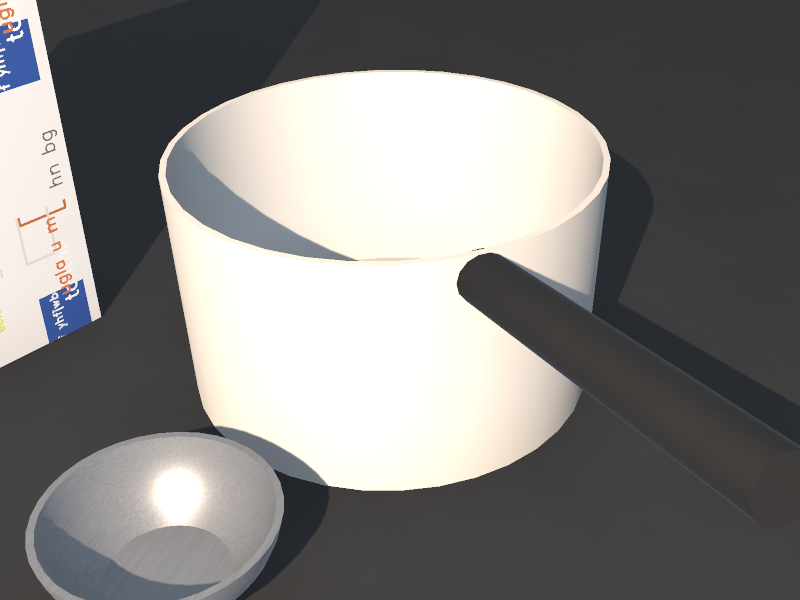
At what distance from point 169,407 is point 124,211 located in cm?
21.1

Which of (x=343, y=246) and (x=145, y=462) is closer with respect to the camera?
(x=145, y=462)

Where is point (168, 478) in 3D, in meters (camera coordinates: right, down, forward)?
(-0.096, 0.074, 0.447)

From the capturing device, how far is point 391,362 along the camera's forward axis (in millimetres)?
425

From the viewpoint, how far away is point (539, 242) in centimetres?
41.9

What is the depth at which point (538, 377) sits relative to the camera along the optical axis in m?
0.460

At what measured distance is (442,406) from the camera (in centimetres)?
44.1

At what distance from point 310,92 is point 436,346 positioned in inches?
7.76

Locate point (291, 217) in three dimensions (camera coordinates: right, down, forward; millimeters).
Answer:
(-59, -45, 590)

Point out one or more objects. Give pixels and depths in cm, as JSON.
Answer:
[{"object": "pot", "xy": [415, 329], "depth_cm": 41.7}]

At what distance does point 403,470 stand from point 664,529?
0.362 feet

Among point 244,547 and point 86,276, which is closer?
point 244,547

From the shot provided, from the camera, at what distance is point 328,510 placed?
1.493ft

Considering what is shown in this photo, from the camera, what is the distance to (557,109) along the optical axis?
0.524 metres

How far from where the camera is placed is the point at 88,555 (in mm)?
424

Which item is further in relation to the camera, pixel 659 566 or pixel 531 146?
pixel 531 146

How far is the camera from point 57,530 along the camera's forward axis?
1.366 feet

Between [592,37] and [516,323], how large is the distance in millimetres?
632
